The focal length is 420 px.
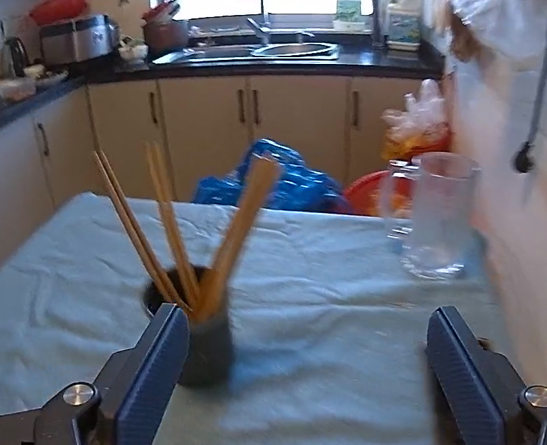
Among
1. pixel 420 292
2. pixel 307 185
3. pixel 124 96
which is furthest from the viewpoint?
pixel 124 96

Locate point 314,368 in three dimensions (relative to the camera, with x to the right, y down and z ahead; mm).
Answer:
(40, 151, 414)

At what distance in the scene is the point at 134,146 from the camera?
5.597 ft

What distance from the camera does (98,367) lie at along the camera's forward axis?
413mm

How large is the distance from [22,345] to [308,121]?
1282 millimetres

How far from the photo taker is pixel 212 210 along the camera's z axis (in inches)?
27.24

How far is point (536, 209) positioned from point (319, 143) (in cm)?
102.4

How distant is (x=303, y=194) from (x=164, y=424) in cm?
57.7

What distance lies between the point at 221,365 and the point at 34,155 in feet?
4.296

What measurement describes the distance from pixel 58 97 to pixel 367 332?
4.920 feet

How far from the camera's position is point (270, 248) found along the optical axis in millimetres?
596

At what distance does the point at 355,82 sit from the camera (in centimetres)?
140.7

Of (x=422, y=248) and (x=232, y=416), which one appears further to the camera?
(x=422, y=248)

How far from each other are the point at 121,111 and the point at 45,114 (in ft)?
1.147

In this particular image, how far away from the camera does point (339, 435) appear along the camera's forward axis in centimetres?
34.2

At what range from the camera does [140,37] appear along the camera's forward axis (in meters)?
1.946

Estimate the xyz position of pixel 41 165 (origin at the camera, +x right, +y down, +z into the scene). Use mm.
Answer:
(-878, -203, 1392)

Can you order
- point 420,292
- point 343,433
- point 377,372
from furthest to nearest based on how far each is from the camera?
1. point 420,292
2. point 377,372
3. point 343,433

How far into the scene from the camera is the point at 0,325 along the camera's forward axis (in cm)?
45.5

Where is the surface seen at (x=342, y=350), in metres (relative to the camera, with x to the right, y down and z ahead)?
(0.072, 0.138, 0.431)

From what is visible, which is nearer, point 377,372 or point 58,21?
point 377,372

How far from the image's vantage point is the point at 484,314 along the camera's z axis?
1.496 feet

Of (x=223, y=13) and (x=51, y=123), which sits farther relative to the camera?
(x=223, y=13)
